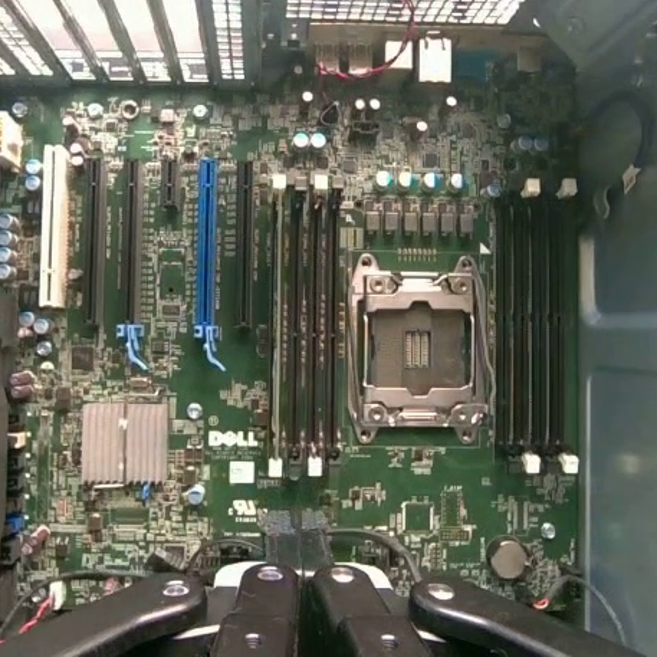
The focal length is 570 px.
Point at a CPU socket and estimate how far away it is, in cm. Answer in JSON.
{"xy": [416, 363], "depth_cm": 31.0}
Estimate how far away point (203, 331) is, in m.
0.299
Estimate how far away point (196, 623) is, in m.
0.096
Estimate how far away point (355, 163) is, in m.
0.316
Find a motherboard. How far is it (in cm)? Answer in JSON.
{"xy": [298, 296], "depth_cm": 31.0}
